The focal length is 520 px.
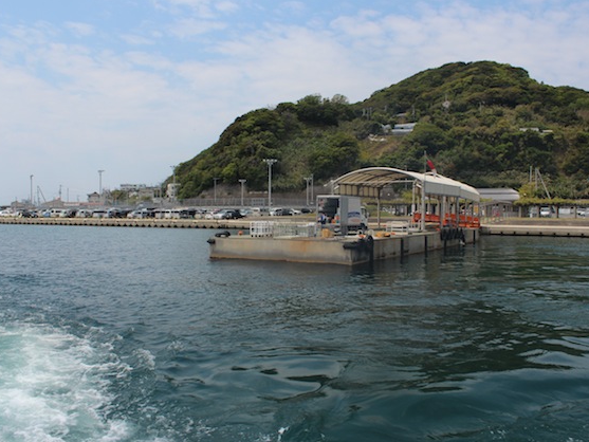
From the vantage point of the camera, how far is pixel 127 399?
376 inches

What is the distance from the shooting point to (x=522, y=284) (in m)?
22.1

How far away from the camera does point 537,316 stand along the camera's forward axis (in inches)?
627

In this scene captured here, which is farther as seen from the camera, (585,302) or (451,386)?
(585,302)

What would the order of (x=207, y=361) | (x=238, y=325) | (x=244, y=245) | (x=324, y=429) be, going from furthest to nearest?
(x=244, y=245)
(x=238, y=325)
(x=207, y=361)
(x=324, y=429)

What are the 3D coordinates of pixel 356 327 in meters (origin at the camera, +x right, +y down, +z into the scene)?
(1.76, 3.00, 14.66)

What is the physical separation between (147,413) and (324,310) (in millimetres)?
8960

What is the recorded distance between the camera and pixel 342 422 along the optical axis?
8361 millimetres

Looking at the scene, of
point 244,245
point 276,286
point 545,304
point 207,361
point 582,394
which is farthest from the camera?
point 244,245

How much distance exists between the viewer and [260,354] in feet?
39.7

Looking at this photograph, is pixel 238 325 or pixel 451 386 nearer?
pixel 451 386

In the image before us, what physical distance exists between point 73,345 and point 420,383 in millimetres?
8566

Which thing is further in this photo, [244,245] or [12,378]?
[244,245]

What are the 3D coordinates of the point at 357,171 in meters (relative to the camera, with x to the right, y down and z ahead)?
(4.50, -3.48, 36.77)

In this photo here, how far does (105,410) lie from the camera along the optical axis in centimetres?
903

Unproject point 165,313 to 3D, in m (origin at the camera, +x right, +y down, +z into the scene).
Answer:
(-4.18, 3.00, 17.00)

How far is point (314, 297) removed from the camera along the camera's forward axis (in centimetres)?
1942

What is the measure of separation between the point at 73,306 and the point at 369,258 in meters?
16.3

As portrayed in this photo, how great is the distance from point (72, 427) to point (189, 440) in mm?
2026

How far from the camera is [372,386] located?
9.94 m

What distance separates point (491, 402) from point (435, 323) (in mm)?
5945

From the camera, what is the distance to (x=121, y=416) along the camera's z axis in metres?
8.80

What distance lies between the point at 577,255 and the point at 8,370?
34749 millimetres
